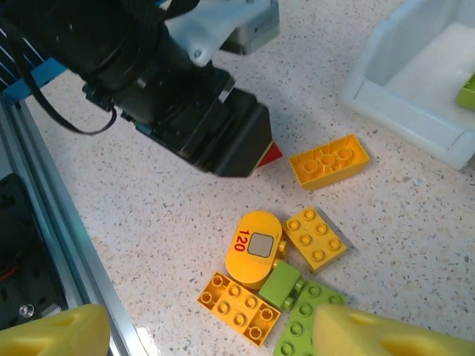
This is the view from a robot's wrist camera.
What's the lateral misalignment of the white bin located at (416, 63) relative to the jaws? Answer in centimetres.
Right: 21.8 cm
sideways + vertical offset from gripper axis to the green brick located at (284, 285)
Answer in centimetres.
Right: 5.8 cm, down: 9.9 cm
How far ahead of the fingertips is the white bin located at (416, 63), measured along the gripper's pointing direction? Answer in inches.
~11.9 in
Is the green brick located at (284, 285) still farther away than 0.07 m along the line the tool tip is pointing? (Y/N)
Y
